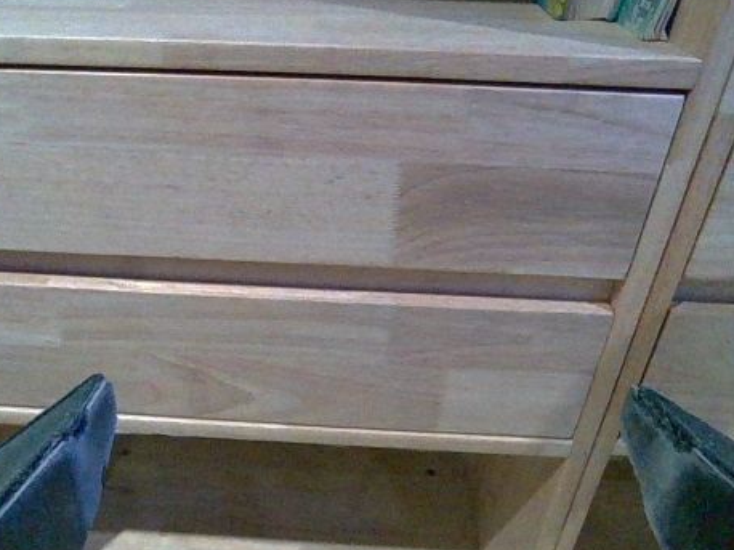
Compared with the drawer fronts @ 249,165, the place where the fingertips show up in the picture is lower.
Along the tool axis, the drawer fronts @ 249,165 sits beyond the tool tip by 32 centimetres.
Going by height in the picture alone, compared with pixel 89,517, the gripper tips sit higher.
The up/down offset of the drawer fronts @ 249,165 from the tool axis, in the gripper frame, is 8 centimetres down.
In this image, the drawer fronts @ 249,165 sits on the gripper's left.
